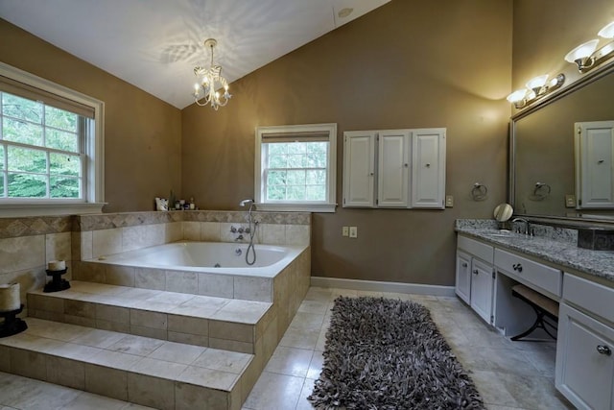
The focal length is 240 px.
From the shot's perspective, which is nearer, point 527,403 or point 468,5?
point 527,403

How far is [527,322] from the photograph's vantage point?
196 cm

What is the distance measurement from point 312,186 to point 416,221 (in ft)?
4.25

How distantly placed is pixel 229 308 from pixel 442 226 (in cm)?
240

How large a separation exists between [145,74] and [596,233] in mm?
4000

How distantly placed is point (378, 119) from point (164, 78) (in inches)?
97.3

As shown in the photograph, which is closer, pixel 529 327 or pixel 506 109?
pixel 529 327

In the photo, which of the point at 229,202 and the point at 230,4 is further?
the point at 229,202

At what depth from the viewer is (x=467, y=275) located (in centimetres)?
241

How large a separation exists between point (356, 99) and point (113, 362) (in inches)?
122

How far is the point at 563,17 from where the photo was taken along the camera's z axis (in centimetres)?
205

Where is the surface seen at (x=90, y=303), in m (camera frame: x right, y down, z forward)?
(-1.53, 0.70, 1.71)

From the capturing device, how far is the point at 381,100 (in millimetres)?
2830

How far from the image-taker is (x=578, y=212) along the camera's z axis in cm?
184

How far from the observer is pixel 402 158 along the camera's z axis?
2.77 metres

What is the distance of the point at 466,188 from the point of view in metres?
2.70

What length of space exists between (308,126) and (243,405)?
2640mm

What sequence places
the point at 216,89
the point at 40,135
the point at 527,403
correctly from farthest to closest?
the point at 216,89, the point at 40,135, the point at 527,403

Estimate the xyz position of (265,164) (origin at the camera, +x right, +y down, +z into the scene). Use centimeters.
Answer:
(-54, -52, 313)

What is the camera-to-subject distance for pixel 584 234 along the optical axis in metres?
1.59

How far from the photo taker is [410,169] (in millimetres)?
2756

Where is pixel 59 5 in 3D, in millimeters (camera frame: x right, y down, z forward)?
(-1737, -1398, 1695)

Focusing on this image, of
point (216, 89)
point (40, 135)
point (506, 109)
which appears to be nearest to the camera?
point (40, 135)
